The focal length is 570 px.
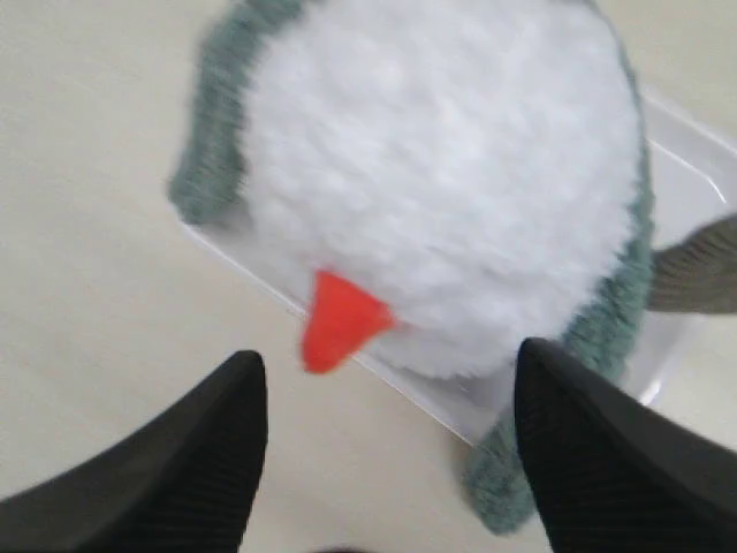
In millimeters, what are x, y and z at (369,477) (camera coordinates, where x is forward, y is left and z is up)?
(298, -1, -116)

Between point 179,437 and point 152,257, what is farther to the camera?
point 152,257

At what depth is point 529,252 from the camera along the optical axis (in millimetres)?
125

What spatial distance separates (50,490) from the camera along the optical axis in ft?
0.220

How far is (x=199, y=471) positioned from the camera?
0.269 feet

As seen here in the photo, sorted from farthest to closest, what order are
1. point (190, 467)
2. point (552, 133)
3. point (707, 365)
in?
point (707, 365), point (552, 133), point (190, 467)

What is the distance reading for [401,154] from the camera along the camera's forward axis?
12.1 centimetres

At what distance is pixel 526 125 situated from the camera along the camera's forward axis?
12.1 cm

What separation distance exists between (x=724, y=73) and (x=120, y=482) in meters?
0.345

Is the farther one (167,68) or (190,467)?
(167,68)

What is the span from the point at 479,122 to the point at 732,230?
99 millimetres

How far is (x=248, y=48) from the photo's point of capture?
0.602 ft

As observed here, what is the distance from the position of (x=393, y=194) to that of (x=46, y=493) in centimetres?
8.0

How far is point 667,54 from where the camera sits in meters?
0.306

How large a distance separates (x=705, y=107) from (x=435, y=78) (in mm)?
249

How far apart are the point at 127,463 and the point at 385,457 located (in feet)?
0.793

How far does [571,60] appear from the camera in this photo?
0.415 ft

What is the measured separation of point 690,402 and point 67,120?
14.58 inches

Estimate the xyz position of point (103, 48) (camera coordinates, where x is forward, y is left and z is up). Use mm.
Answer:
(330, 152, 118)

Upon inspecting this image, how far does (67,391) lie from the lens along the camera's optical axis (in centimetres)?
31.3

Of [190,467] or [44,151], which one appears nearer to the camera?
[190,467]

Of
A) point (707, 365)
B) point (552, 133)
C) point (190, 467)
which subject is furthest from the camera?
point (707, 365)

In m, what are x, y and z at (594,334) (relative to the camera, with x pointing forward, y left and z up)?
(0.174, -0.069, -0.024)
